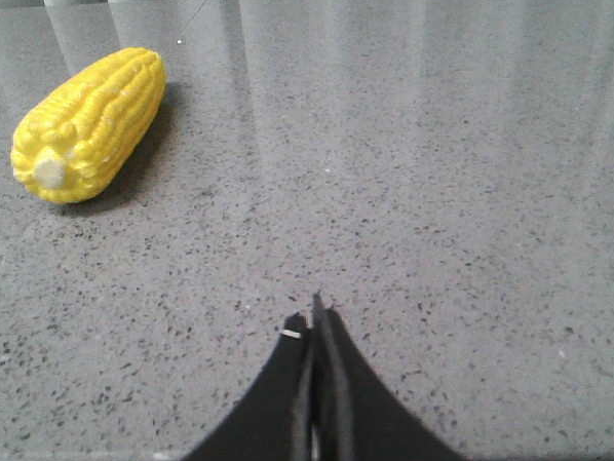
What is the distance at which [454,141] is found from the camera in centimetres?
29.6

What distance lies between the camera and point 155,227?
9.52 inches

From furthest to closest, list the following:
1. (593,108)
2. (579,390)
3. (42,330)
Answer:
(593,108), (42,330), (579,390)

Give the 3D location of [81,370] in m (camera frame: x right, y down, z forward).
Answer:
(-0.077, 0.048, 0.176)

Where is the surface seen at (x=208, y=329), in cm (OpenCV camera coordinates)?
(-3.6, 3.6, 18.8)

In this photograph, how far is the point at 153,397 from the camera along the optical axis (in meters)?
0.165

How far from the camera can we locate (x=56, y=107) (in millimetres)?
241

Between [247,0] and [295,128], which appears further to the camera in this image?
[247,0]

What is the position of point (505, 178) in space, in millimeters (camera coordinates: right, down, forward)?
(102, -27, 260)

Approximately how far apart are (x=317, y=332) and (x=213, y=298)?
0.347 feet

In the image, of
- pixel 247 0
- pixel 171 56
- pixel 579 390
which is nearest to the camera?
pixel 579 390

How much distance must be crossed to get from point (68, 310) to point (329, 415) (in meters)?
0.155

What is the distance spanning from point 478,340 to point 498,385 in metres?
0.018

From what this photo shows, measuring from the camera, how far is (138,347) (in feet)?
0.598

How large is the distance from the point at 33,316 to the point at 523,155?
0.818ft

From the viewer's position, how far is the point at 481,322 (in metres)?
0.183

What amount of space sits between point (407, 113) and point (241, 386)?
227 millimetres

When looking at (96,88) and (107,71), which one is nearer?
(96,88)

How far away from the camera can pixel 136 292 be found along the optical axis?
0.206 meters

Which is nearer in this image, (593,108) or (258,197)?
(258,197)

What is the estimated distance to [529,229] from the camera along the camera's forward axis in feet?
0.737

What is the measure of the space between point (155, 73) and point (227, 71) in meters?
0.103

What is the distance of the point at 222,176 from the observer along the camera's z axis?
0.279 meters
